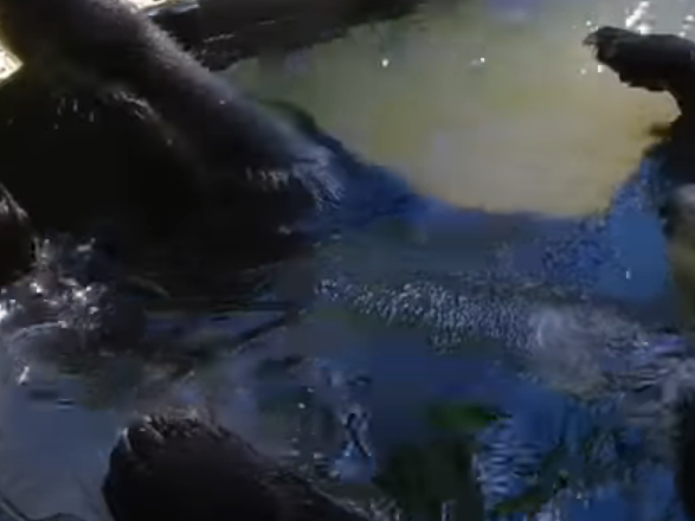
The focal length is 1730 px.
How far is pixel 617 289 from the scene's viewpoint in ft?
8.43

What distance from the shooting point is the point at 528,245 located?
2689 millimetres

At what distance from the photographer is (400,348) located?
2.54m

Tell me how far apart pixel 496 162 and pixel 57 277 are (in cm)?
75

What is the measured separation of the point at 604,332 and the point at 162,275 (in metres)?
0.67

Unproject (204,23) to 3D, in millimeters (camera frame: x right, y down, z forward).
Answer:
(-245, -407, 2973)

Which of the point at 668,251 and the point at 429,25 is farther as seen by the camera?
the point at 429,25

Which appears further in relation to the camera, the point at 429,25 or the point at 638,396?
the point at 429,25

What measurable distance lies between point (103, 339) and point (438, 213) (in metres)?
0.58

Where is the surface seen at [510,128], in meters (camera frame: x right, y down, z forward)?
(0.28, -0.22, 2.93)

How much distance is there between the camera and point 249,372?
2.51m

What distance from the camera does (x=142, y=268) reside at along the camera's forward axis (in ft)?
8.67

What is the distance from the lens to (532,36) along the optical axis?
3079 mm

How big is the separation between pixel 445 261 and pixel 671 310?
1.27 ft

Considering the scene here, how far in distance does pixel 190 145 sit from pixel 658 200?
2.40 feet

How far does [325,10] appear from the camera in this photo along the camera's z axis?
3064mm

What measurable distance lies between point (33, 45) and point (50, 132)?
16cm

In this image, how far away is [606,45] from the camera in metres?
2.77

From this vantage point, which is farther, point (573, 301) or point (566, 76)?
point (566, 76)

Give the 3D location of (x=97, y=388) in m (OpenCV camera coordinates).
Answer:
(-0.35, 0.18, 2.44)

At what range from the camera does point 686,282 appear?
7.82 ft
